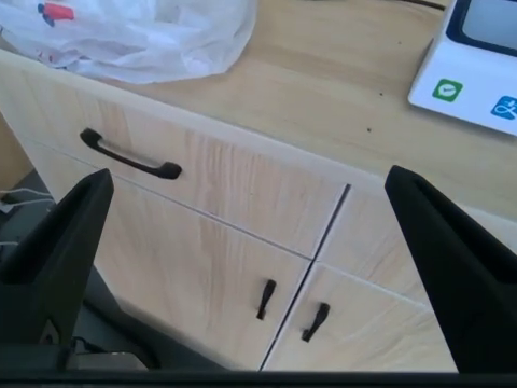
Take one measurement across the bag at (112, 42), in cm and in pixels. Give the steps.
True size ≈ 21.2 cm
Edges: (7, 42), (248, 42)
Size in pixels = 248 − 7 = 241 px
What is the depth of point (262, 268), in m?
0.460
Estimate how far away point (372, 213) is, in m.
0.296
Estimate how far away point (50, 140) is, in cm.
43.9
